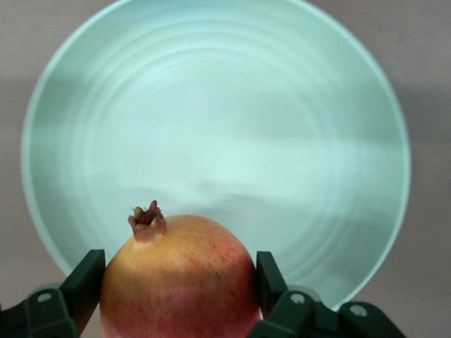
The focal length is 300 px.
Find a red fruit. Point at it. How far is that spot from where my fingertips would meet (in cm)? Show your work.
Where the fingertips would meet: pixel (182, 261), depth ≈ 16.4 cm
Red fruit: pixel (179, 281), depth ≈ 11.5 cm
Forward = object depth - fingertip depth = 11.5 - 16.4 = -4.9 cm
Right of the fingertips ≈ 0.2 cm
Down from the fingertips ≈ -1.0 cm
Straight-line distance = √(forward² + right² + down²) = √((-4.9)² + 0.2² + (-1.0)²) = 5.0 cm
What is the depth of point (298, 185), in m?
0.20
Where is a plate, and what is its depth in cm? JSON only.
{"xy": [217, 99], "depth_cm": 18.8}
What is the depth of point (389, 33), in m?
0.17
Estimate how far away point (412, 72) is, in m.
0.17
